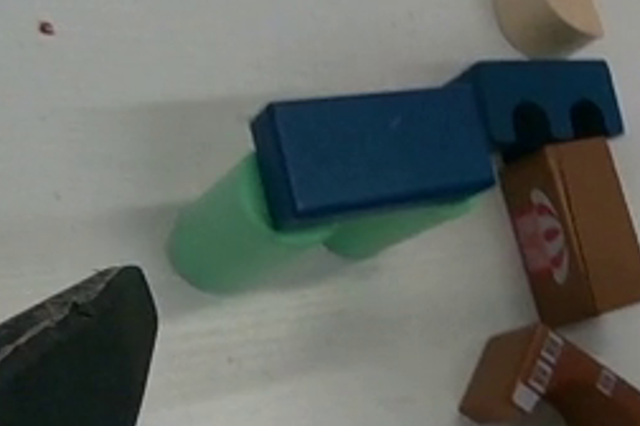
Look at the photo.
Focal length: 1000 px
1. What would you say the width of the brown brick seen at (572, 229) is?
41 millimeters
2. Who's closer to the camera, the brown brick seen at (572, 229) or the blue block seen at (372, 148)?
The blue block
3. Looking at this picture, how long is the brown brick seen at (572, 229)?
59 millimeters
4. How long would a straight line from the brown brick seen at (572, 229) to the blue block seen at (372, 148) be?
108 millimeters
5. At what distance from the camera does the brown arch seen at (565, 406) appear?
339 millimeters
